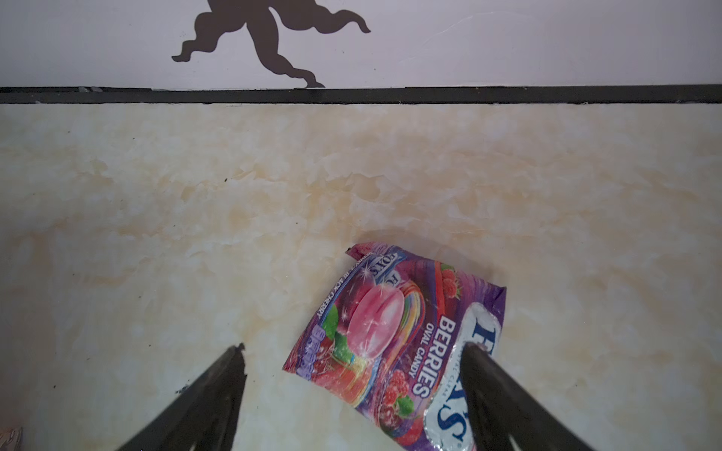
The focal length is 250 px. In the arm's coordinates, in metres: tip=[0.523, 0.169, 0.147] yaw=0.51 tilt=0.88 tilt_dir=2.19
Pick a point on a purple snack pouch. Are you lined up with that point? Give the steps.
Purple snack pouch: at (389, 329)
Spot straight below the gripper: (364, 345)
Error right in the picture ≈ 0.018 m
Error up in the picture ≈ 0.009 m
Picture right, in the arm's axes = (cos(yaw), sin(yaw)) = (cos(0.51), sin(0.51)) = (0.873, 0.488)
Picture up, in the arm's axes = (-sin(yaw), cos(yaw)) = (-0.488, 0.873)
Move = error right × picture right + error up × picture up = 0.018 × (0.873, 0.488) + 0.009 × (-0.488, 0.873) = (0.011, 0.017) m
New position = tip + move = (0.523, 0.169) + (0.011, 0.017) = (0.534, 0.186) m
Distance to move = √(0.011² + 0.017²) = 0.02025 m
Lined up (within 0.02 m)? 0.02025 ≥ 0.02, so no
